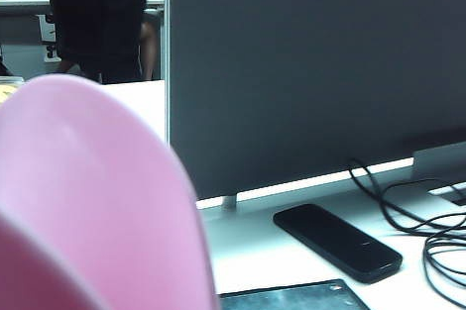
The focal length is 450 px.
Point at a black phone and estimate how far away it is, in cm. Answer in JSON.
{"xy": [353, 251], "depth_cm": 55.9}
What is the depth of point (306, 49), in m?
0.603
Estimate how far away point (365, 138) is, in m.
0.721
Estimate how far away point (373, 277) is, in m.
0.524
